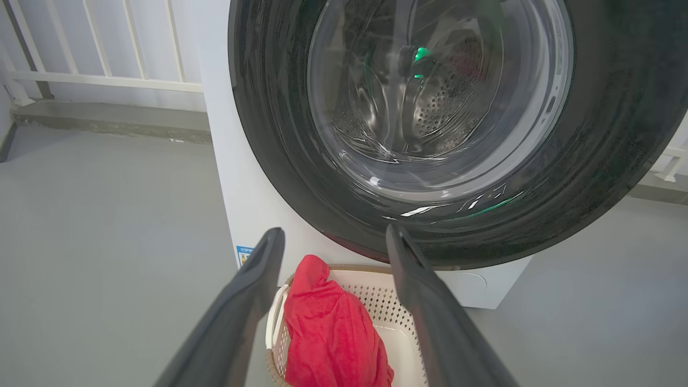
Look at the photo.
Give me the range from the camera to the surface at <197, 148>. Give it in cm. That's 111.2 cm.
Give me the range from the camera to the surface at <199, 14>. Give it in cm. That's 30.7 cm.
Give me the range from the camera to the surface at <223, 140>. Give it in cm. That's 39.3 cm.
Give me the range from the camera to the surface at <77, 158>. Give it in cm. That's 97.0 cm.
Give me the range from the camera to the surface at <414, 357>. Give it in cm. That's 48.6 cm.
